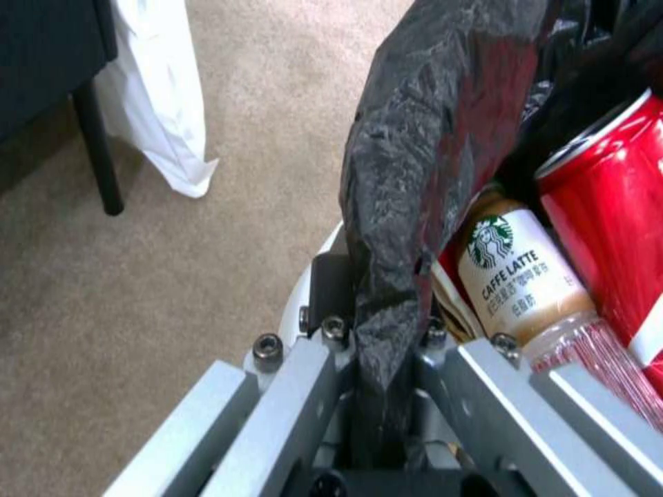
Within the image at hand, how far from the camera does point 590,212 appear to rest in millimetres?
147

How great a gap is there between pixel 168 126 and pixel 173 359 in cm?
21.8

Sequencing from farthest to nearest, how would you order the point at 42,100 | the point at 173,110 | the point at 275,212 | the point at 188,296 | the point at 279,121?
the point at 279,121, the point at 275,212, the point at 188,296, the point at 173,110, the point at 42,100

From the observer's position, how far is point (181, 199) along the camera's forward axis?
52.1 cm

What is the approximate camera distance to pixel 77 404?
0.378m

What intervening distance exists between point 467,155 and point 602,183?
0.267 ft

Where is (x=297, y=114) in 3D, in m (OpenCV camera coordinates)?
(-0.066, -0.200, 0.678)

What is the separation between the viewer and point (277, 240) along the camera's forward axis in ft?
1.773

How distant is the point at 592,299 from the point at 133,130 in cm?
50.0

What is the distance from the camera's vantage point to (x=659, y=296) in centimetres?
13.3

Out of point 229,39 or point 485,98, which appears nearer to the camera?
point 485,98

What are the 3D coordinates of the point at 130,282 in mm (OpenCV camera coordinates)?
(-265, 36, 448)

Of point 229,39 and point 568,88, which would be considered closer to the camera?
point 568,88

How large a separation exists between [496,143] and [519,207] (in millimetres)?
74

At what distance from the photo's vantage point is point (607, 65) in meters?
0.144

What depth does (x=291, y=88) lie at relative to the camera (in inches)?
27.78

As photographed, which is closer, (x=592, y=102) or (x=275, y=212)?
(x=592, y=102)

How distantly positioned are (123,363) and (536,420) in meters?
0.456

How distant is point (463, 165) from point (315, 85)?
2.224ft

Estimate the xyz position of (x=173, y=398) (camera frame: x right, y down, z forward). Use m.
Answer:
(-0.189, 0.138, 0.407)

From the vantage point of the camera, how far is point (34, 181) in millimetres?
464

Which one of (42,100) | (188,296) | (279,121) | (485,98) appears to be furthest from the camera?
(279,121)

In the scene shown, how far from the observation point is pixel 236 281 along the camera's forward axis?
19.34 inches
